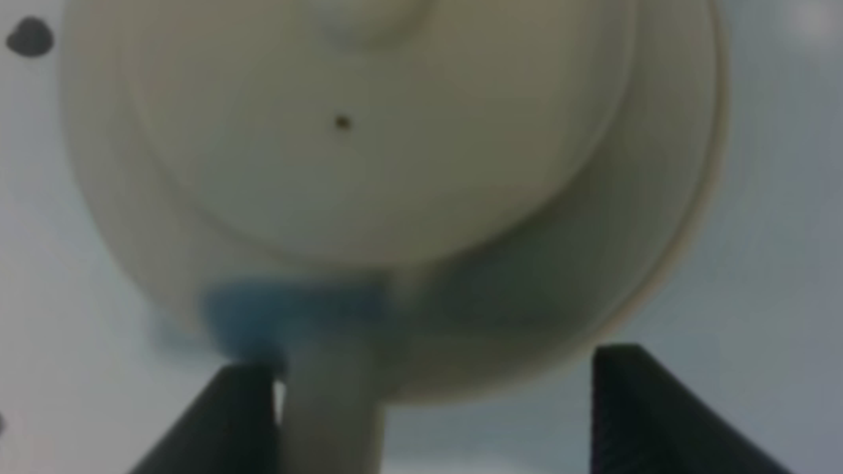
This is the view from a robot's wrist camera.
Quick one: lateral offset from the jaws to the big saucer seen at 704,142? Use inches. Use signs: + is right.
2.2
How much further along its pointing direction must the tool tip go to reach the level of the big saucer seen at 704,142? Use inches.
2.3
